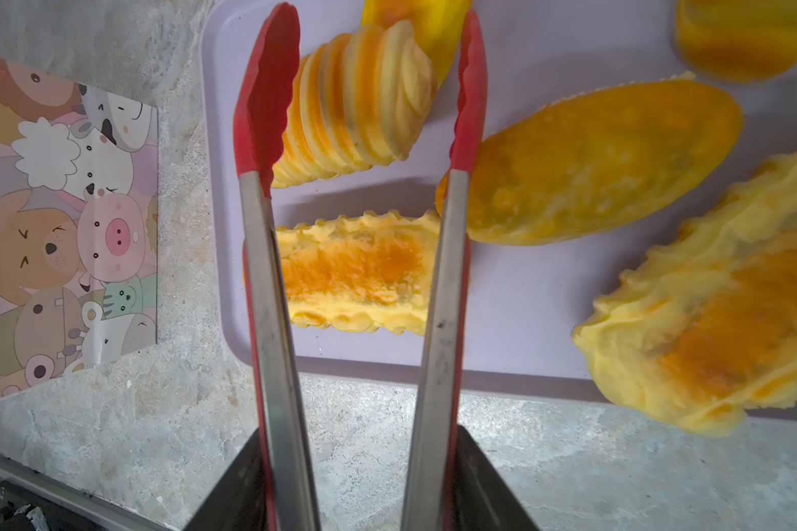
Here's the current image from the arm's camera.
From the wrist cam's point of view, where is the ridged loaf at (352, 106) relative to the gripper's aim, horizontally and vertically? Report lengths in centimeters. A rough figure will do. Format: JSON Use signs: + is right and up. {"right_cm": 0, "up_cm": 7}
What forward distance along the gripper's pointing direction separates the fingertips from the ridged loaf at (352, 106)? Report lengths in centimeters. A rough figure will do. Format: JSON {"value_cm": 11}
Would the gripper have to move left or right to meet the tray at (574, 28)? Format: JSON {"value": "right"}
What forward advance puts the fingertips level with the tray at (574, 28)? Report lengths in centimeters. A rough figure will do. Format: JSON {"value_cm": 15}
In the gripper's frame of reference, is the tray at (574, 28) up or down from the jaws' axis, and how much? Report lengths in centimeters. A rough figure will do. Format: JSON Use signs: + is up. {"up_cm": 11}
